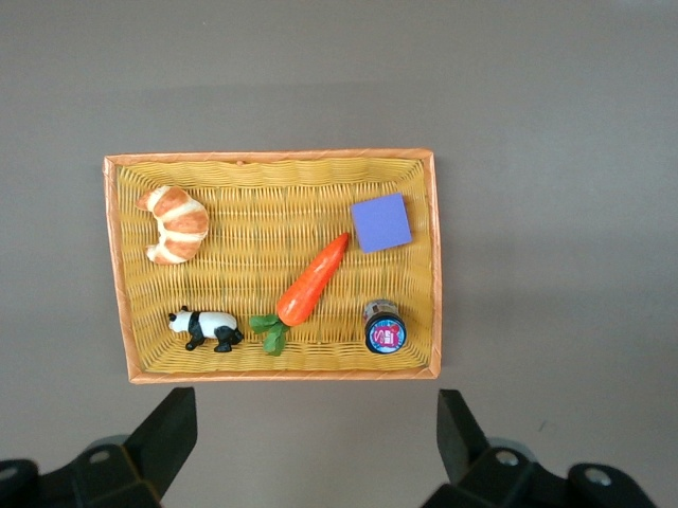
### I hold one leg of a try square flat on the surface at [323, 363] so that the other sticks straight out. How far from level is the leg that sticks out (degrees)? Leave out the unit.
15

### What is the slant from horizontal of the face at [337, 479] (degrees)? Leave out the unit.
0

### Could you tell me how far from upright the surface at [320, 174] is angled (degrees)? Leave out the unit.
25

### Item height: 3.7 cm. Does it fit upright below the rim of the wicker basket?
Yep

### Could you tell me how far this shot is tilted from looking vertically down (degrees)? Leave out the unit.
6

